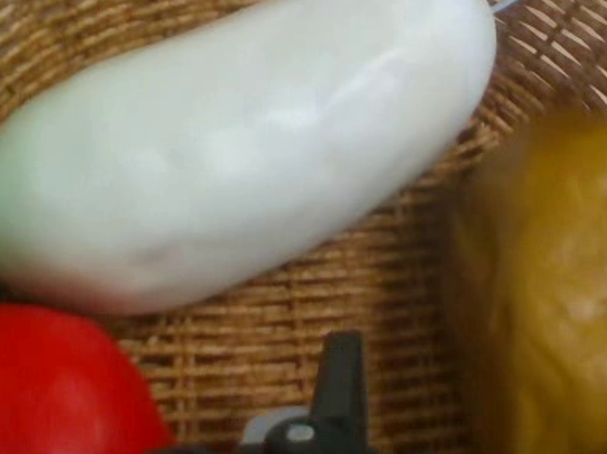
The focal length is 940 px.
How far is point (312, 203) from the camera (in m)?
0.204
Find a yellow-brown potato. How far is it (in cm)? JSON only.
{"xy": [590, 300], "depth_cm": 19.3}
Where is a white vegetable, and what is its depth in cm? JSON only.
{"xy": [239, 136], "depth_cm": 19.3}
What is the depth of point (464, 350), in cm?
21.0
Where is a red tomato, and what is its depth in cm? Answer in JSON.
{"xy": [11, 434], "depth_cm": 15.8}
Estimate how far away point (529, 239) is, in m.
0.200
